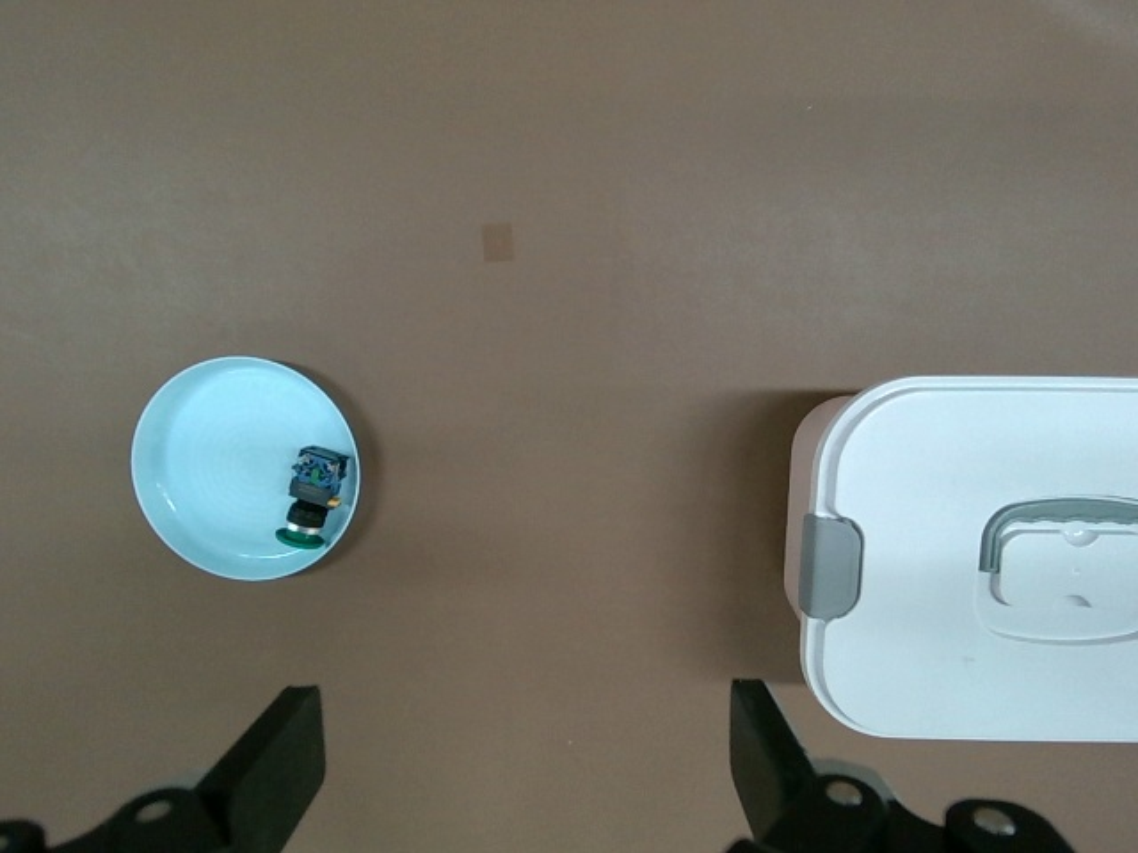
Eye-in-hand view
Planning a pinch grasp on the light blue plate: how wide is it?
18.3 centimetres
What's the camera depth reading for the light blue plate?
56.8 centimetres
